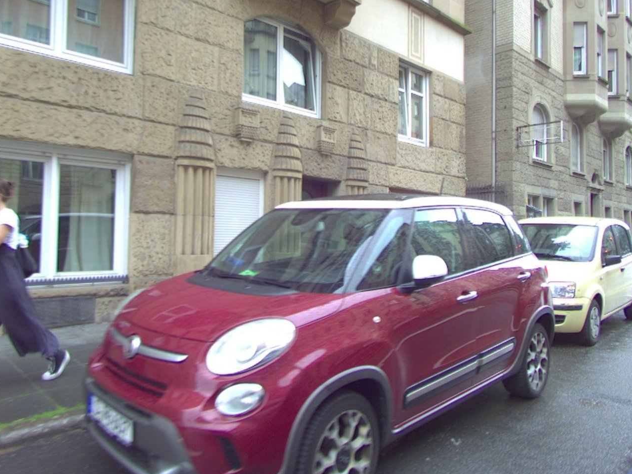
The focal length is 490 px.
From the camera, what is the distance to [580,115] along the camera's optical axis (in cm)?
1946

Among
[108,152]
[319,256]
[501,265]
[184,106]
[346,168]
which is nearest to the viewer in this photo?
[501,265]

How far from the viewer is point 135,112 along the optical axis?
641cm

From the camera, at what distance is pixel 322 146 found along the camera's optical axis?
29.9 feet

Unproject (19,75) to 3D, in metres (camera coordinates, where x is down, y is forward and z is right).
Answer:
(-1.81, 5.36, -3.46)

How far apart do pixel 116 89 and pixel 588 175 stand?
1889 centimetres

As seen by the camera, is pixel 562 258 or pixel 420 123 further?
pixel 420 123

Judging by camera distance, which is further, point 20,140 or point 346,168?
point 346,168

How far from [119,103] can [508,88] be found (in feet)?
41.8

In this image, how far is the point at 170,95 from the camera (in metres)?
6.79

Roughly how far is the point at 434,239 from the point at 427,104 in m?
9.35

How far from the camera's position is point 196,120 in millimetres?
7002

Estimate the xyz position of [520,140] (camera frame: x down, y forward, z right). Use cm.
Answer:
(-281, 1557, 609)

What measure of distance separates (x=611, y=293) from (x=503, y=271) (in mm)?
3613

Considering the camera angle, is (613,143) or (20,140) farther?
(613,143)

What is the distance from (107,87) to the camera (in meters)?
6.11

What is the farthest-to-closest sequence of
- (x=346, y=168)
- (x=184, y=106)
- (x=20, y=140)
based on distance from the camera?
(x=346, y=168) → (x=184, y=106) → (x=20, y=140)

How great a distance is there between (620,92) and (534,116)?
7472 mm

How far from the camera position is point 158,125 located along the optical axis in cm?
667

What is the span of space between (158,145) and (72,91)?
4.30ft

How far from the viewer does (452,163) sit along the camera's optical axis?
41.4 feet

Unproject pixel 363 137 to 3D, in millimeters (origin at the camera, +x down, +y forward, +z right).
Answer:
(-1922, 10015, 927)

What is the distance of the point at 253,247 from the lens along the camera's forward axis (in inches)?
158
